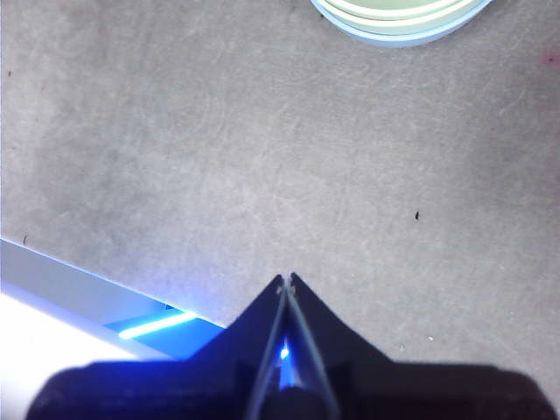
Which of the point at (x=19, y=46) or the point at (x=323, y=350) is the shorter distance from the camera?
[A] the point at (x=19, y=46) [B] the point at (x=323, y=350)
[B]
From this vantage point, how far off is the point at (x=451, y=69)?
[A] 278 millimeters [B] 455 millimeters
[A]
Estimate the true distance between the point at (x=65, y=367) and the point at (x=429, y=143).
[A] 211 millimeters [B] 366 millimeters [C] 121 millimeters
[B]
The point at (x=377, y=154) from the point at (x=19, y=46), distance?
[A] 181 millimeters [B] 350 millimeters [C] 94 millimeters
[B]
Is the point at (x=377, y=154) more distant from the camera than 100 millimeters?
[A] Yes [B] No
[A]
